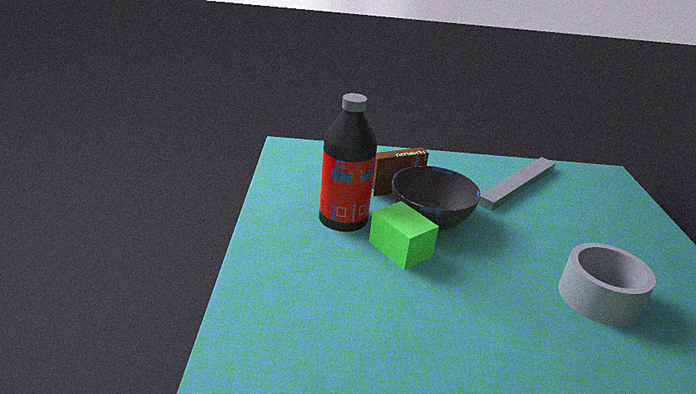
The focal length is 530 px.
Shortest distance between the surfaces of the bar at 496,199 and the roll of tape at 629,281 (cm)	15.5
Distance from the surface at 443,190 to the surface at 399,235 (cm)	17.9
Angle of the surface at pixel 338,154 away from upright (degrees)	0
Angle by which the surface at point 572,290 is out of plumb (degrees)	0
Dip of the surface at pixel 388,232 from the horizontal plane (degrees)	90
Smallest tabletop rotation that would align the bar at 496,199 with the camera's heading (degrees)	41
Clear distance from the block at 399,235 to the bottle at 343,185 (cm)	2.8
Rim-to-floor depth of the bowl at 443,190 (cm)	4.8
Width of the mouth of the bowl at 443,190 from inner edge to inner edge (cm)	12.0
